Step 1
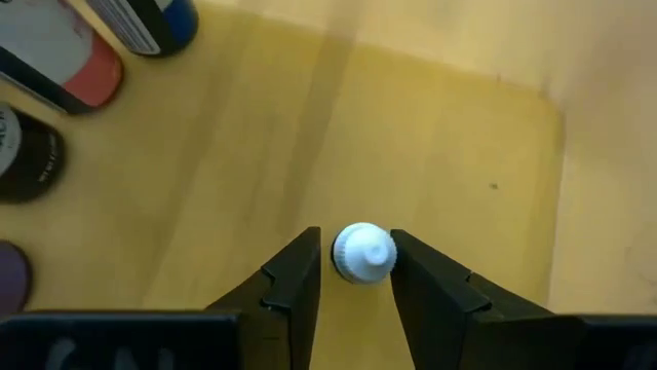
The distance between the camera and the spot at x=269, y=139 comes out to 13.6 centimeters.
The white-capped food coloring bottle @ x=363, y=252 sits 8.7 centimeters from the camera.
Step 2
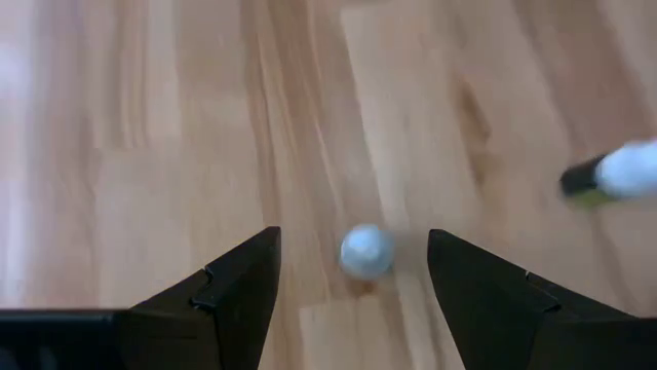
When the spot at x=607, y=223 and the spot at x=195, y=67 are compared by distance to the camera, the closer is the spot at x=607, y=223.
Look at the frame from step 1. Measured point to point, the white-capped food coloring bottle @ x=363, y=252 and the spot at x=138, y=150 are 10.2 centimeters apart.
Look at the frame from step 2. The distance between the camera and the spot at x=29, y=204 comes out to 15.8 centimeters.
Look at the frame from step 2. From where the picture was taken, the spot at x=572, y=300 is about 6.1 centimeters away.
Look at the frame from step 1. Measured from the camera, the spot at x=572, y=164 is 14.2 centimeters away.
